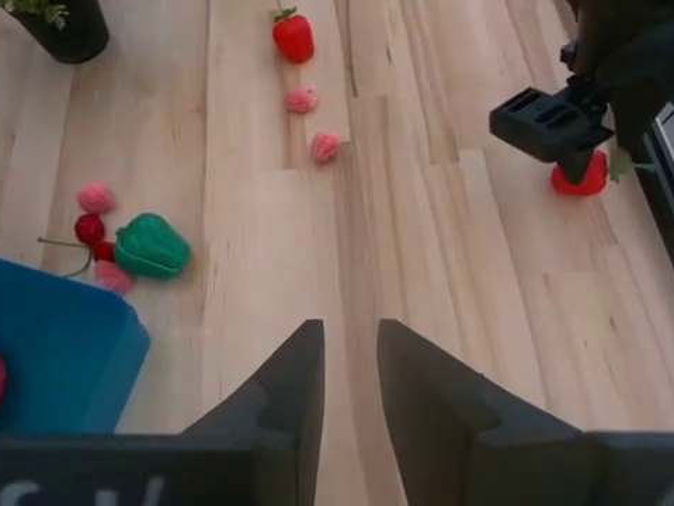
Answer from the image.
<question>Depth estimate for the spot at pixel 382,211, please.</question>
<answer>Depth: 401 millimeters.</answer>
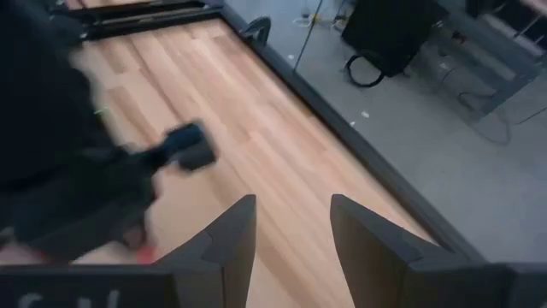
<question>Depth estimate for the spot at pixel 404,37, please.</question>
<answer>Depth: 2137 millimeters.</answer>
